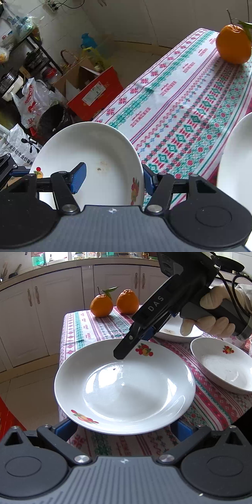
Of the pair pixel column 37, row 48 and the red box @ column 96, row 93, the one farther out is pixel column 37, row 48.
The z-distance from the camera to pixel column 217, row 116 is eighteen centimetres.
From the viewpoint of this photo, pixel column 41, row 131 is eighty-two centimetres away.
